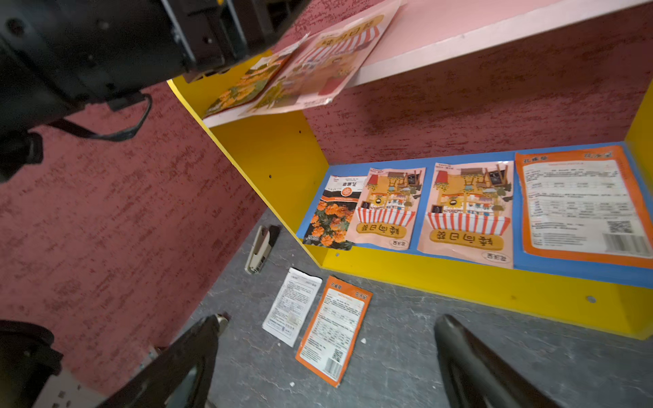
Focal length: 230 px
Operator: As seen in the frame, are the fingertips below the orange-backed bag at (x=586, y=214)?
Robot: yes
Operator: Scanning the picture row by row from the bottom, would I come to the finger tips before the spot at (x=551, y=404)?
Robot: no
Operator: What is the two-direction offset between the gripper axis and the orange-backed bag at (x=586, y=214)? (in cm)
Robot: right by 32.1 / down by 5.3
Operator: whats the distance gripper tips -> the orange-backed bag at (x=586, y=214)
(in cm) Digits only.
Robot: 37.3
